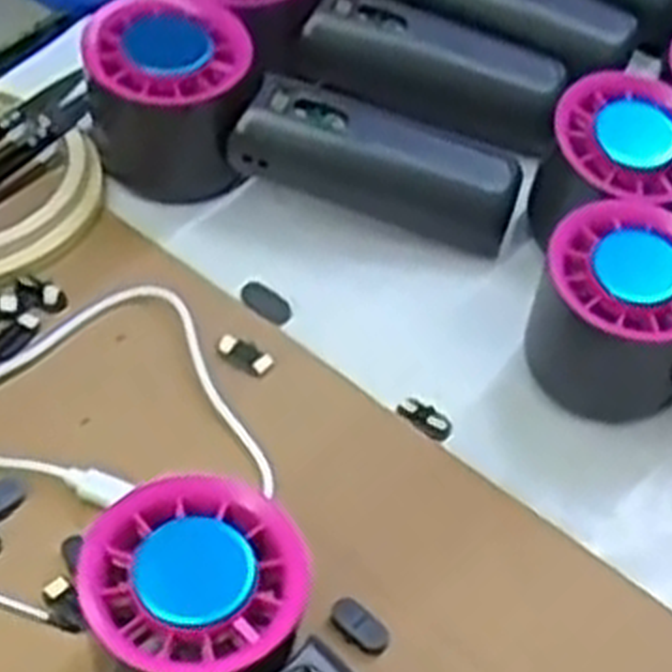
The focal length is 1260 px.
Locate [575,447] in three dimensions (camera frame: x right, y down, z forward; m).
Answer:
(0.081, 0.037, 0.419)

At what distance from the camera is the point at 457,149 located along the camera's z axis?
45.0cm

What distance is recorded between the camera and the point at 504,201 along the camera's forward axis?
43.8cm

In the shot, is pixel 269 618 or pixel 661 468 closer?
pixel 269 618

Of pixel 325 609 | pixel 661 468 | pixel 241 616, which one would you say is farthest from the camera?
pixel 661 468

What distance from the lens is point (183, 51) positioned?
1.498ft

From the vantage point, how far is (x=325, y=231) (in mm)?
440

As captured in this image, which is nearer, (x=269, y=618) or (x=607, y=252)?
(x=269, y=618)

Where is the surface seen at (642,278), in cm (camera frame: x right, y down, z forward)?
(10.2, -1.9, 41.5)

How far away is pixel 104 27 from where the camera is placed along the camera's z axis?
0.457 metres

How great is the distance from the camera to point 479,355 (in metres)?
0.426

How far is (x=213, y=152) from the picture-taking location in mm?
452

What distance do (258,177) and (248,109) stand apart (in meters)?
0.026

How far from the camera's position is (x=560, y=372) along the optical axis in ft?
1.406

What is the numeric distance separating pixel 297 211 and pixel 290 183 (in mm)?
11

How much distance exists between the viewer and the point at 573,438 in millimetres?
420

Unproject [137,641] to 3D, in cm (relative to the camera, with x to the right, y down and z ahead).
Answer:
(-5.0, 7.7, 31.7)

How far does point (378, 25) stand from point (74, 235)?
14.1 cm

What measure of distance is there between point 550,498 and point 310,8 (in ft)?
0.687

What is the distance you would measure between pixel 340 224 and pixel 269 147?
3.9 centimetres

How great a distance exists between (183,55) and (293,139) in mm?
47

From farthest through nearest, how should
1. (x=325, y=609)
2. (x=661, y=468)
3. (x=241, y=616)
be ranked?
(x=661, y=468) > (x=325, y=609) > (x=241, y=616)

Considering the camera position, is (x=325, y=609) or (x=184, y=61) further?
(x=184, y=61)
